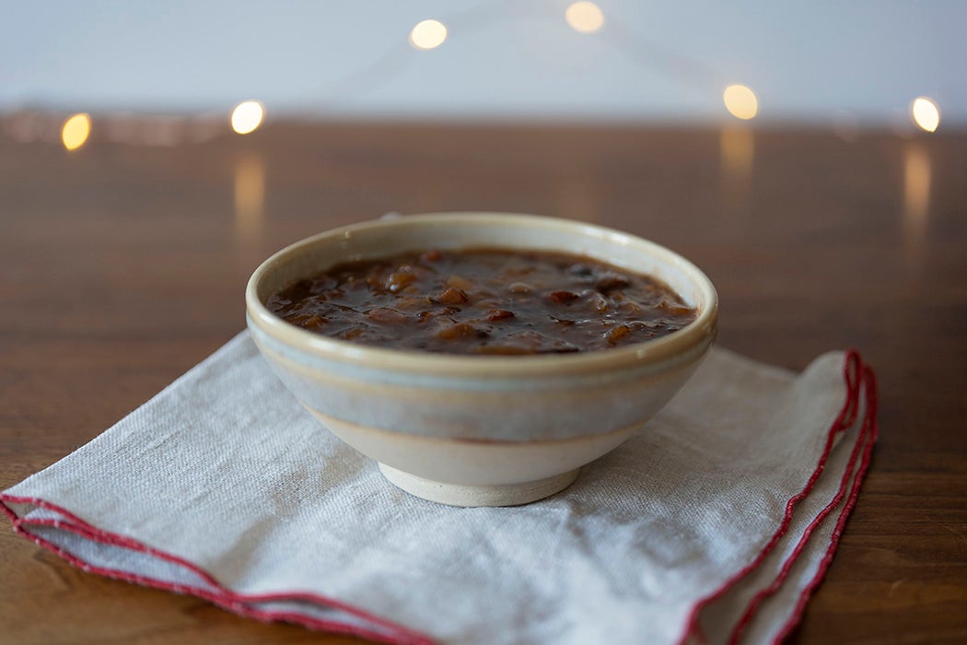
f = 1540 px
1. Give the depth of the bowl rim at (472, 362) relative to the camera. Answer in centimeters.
roughly 41.7 centimeters
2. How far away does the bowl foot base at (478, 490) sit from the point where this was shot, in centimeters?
roughly 46.0 centimeters
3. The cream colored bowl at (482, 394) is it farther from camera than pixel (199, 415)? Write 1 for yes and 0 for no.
0
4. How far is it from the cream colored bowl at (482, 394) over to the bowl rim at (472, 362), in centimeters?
roughly 1.0 centimeters
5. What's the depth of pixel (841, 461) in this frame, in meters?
roughly 0.504 meters
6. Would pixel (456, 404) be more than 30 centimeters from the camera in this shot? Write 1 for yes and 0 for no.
1
